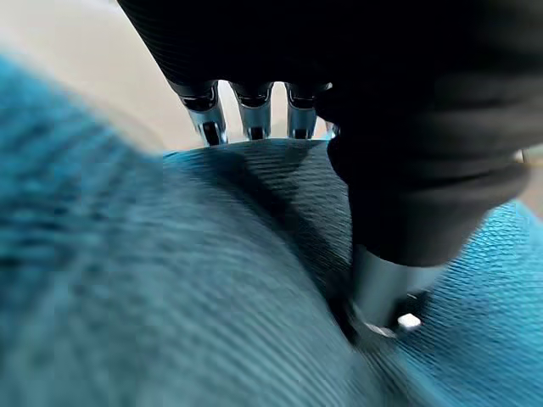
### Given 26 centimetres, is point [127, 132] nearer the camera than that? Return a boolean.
True

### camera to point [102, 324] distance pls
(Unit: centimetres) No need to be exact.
4 centimetres

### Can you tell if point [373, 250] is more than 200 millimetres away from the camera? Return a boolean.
False

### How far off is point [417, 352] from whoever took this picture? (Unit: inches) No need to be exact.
3 inches

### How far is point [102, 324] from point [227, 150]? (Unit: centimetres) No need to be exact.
8 centimetres

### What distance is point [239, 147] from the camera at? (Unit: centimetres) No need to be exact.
11 centimetres

